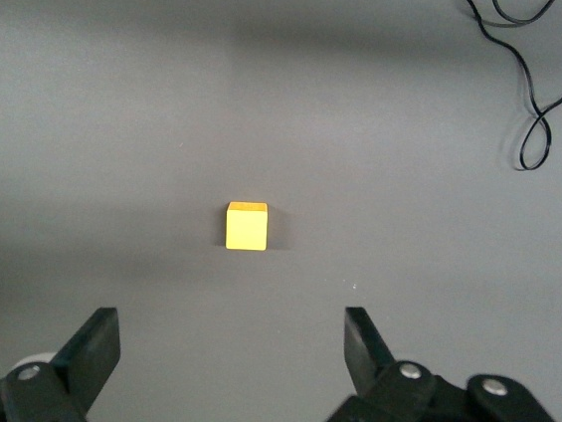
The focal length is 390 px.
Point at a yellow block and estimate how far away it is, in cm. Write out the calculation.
Location: (247, 227)
Endpoints: (245, 250), (247, 202)
Size in the image = sqrt((247 - 245)^2 + (250 - 202)^2) = 48 px
Real size ≈ 6.1 cm
Depth = focal length * real size / size in the image = 390 * 6.1 / 48 = 49.6 cm
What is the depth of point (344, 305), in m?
0.546
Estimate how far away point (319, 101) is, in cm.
50.1
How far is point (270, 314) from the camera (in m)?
0.549
